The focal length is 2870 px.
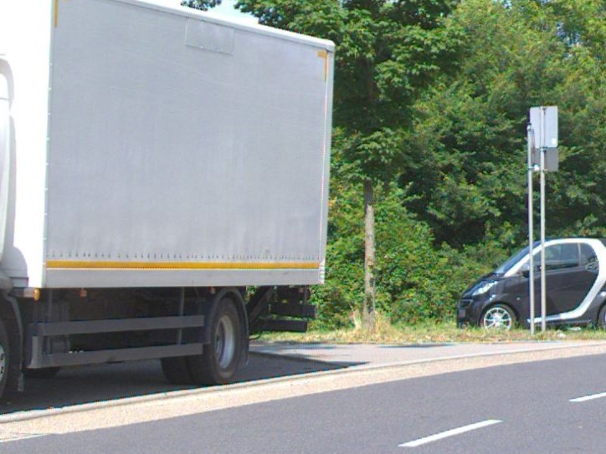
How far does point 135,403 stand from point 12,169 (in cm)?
366

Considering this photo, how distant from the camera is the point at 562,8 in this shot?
68503 millimetres

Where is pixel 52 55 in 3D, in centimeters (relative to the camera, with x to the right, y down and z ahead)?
(-203, -138, 2343)

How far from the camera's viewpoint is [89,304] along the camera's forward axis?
24395 millimetres

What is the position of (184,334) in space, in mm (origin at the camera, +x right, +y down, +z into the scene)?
(-1116, 1013, 27236)

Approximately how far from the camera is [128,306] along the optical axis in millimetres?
26718

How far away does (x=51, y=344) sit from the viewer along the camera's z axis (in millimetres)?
23733

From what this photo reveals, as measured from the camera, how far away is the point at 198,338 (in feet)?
89.1

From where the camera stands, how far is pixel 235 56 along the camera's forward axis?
87.9 ft

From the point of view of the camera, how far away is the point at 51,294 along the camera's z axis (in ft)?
76.3

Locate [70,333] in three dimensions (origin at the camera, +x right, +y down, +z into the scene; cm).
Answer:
(-191, 87, 2374)

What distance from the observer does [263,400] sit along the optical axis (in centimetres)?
2635

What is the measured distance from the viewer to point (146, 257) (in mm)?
24967
